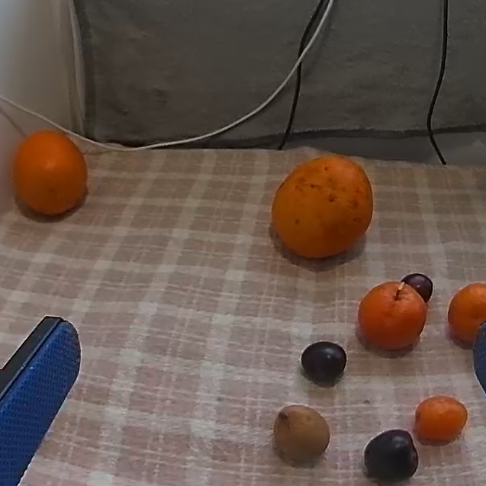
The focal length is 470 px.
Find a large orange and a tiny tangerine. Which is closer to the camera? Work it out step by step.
Large orange: pixel (323, 201), depth ≈ 30.5 cm
Tiny tangerine: pixel (391, 311), depth ≈ 25.5 cm
Compare the depths: 25.5 < 30.5
Answer: tiny tangerine
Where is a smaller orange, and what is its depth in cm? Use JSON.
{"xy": [441, 418], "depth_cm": 20.6}
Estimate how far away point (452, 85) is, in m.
0.420
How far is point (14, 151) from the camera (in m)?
0.367
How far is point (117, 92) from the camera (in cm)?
44.5
